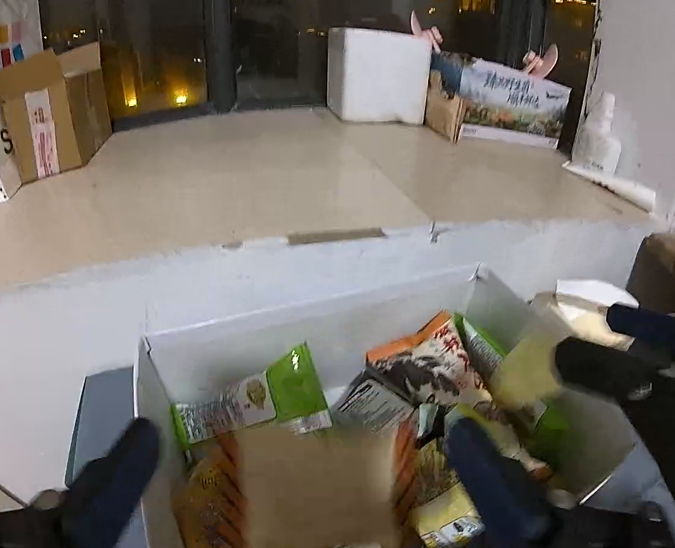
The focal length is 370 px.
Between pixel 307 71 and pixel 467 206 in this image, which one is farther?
pixel 307 71

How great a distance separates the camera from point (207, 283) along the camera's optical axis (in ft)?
1.001

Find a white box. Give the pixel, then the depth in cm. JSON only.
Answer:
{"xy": [253, 326], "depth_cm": 24.7}

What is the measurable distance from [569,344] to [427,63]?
2.035 feet

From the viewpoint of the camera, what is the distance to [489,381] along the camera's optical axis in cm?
25.1

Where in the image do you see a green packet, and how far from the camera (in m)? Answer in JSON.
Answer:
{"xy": [253, 399], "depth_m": 0.207}

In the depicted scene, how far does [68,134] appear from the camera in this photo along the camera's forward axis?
1.409 feet

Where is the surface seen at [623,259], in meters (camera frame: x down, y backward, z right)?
(-0.040, -0.481, 0.475)

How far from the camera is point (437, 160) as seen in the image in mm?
503

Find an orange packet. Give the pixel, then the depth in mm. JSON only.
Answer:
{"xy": [428, 357], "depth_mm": 280}

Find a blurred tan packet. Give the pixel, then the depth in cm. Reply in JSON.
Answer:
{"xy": [320, 493], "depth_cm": 17.2}

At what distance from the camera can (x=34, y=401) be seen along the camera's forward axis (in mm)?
313

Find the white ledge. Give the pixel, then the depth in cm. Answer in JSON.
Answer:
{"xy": [12, 332], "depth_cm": 25.8}

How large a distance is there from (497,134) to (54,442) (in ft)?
2.956

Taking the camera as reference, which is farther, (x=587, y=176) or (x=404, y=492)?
(x=587, y=176)

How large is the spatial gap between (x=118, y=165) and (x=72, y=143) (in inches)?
3.84

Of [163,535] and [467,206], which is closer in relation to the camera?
[163,535]

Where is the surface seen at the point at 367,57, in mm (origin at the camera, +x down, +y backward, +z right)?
(-374, -559, 59)

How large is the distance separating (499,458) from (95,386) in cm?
37.2

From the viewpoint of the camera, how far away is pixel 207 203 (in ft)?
1.163

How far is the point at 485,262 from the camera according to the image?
388mm

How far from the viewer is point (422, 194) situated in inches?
15.75
